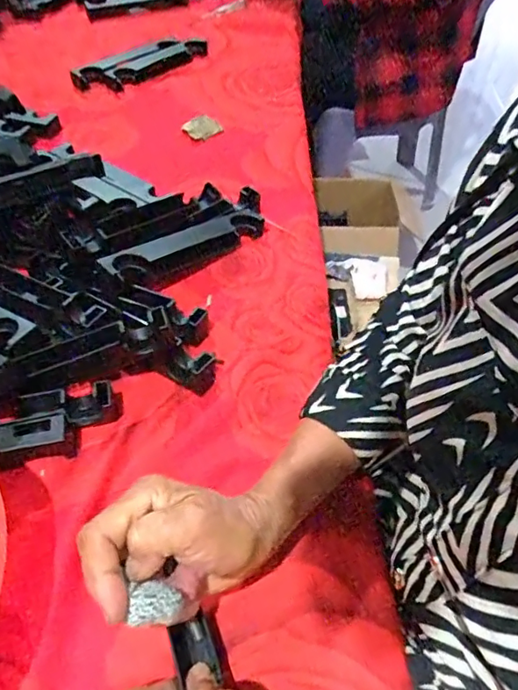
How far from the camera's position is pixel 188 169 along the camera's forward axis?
0.743 meters

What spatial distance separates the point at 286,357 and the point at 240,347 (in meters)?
0.045

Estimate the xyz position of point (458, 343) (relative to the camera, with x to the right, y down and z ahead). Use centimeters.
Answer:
(10.2, -0.1, 27.4)

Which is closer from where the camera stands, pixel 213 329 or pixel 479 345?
pixel 479 345

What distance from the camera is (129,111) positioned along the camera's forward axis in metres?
0.845

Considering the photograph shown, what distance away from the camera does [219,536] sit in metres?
0.289

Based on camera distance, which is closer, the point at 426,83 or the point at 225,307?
the point at 225,307

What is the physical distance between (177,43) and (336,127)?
0.462 m

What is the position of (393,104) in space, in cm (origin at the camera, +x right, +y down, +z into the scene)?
(29.2, -52.3, 116.0)

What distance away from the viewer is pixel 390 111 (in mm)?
1173

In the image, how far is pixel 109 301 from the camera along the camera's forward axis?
19.87 inches

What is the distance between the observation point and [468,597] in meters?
0.245

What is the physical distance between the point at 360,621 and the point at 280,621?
2.03 inches

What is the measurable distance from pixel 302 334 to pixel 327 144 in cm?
89.9

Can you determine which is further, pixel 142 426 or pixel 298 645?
pixel 142 426

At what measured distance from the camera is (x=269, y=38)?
100.0 cm

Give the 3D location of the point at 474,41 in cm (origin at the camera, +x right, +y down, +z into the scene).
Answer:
(45.3, -63.7, 112.3)

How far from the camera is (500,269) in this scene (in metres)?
0.256

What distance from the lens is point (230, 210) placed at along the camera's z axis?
0.614 meters

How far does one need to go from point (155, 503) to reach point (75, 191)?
0.404 m

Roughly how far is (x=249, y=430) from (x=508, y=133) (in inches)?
10.93

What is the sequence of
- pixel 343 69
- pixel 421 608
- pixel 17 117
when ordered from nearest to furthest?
pixel 421 608 → pixel 17 117 → pixel 343 69

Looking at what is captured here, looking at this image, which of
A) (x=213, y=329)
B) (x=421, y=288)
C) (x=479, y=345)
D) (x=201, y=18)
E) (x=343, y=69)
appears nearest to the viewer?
(x=479, y=345)
